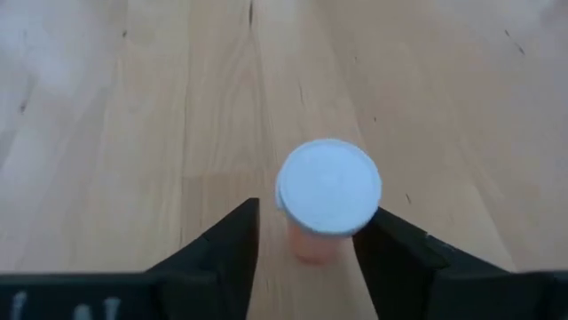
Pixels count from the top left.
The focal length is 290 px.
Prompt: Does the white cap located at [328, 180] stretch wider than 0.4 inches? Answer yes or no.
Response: yes

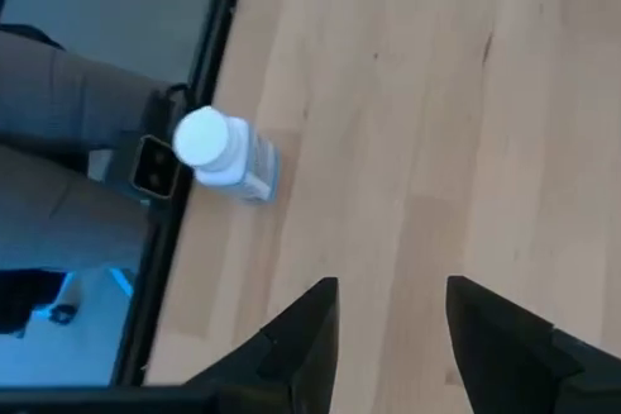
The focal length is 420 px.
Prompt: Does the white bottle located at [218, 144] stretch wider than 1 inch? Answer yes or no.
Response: yes

